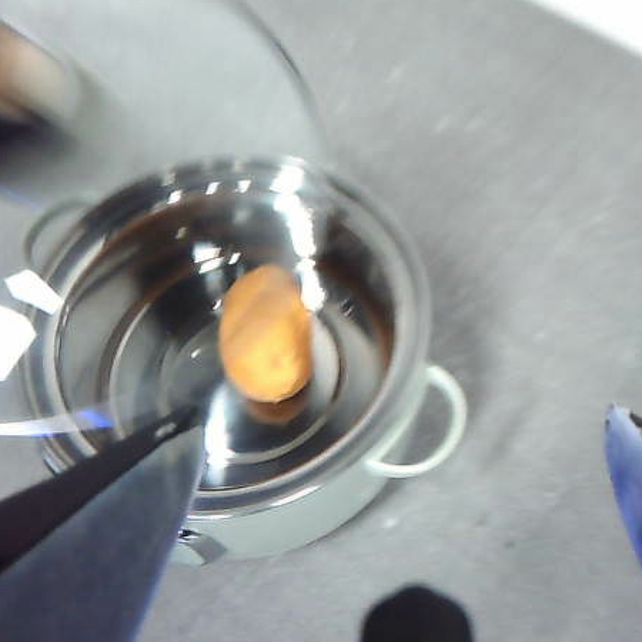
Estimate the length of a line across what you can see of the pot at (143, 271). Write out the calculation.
Actual span ~ 25.8 cm
Edges: (171, 170), (293, 547)
Span in the image = sqrt((293 - 171)**2 + (547 - 170)**2) = 396 px
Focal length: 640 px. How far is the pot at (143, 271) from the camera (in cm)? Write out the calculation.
Depth = focal length * actual span / span in the image = 640 * 25.8 / 396 = 41.7 cm
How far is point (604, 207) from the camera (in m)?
0.611
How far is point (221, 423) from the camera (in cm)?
46.9
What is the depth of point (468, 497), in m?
0.476
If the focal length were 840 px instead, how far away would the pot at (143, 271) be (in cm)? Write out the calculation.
Depth = focal length * actual span / span in the image = 840 * 25.8 / 396 = 54.7 cm
